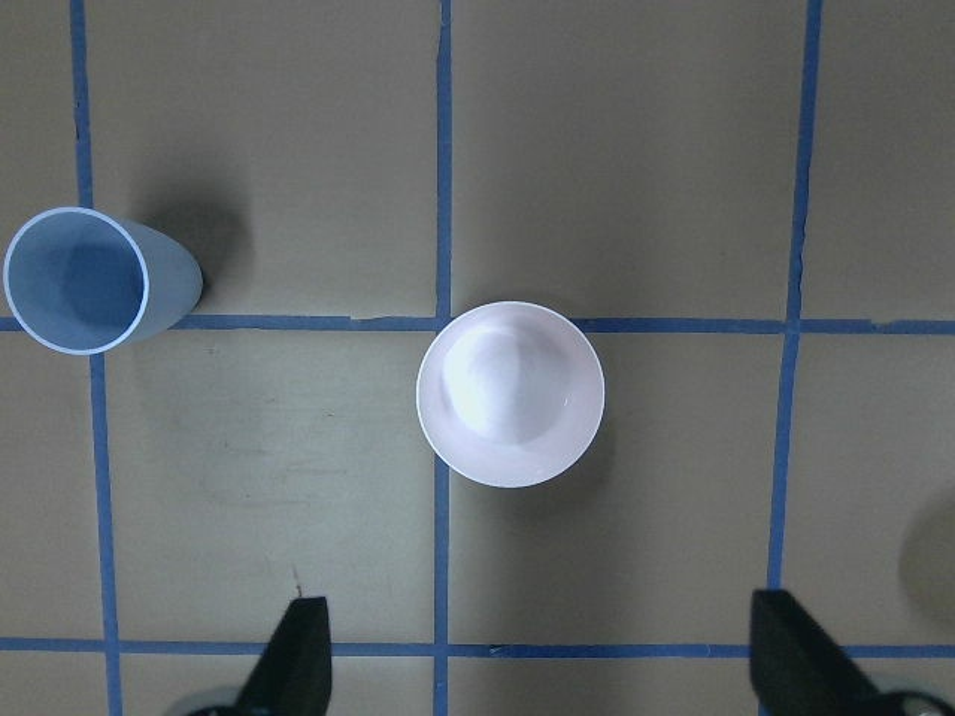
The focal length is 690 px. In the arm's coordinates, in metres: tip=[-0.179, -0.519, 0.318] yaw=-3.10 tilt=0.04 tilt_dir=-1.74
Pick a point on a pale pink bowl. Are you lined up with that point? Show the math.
Pale pink bowl: at (512, 394)
Spot straight below the gripper: (499, 409)
Gap right in the picture ≈ 0.008 m
Gap up in the picture ≈ 0.011 m
Picture right, in the arm's axes = (cos(yaw), sin(yaw)) = (cos(-3.10), sin(-3.10)) = (-0.999, -0.042)
Picture up, in the arm's axes = (-sin(yaw), cos(yaw)) = (0.042, -0.999)
Move = gap right * picture right + gap up * picture up = 0.008 * (-0.999, -0.042) + 0.011 * (0.042, -0.999) = (-0.008, -0.011) m
Goal = tip + move = (-0.179, -0.519) + (-0.008, -0.011) = (-0.187, -0.530) m
Distance to move = sqrt((-0.008)^2 + (-0.011)^2) = 0.014 m
Lined up (within 0.02 m)? 0.014 < 0.02, so yes
